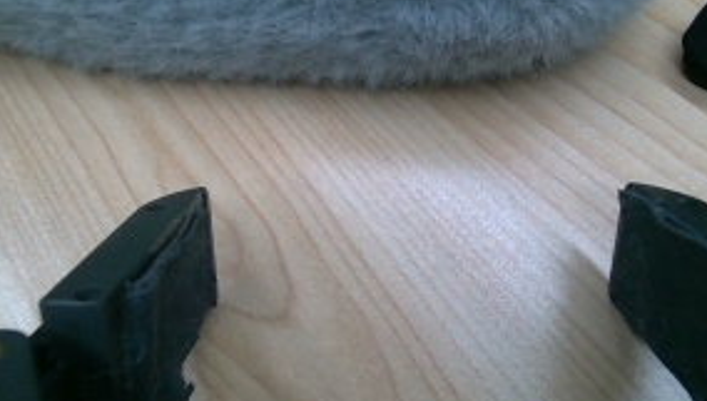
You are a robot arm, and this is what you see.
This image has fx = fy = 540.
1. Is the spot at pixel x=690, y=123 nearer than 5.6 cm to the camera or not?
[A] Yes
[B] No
B
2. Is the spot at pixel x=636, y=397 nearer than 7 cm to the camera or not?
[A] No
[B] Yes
A
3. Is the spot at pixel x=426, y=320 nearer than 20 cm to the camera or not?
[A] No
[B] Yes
B
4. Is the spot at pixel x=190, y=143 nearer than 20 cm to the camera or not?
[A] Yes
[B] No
A
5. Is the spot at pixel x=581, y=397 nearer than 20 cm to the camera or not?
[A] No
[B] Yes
B
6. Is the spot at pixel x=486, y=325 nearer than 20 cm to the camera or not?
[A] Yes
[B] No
A
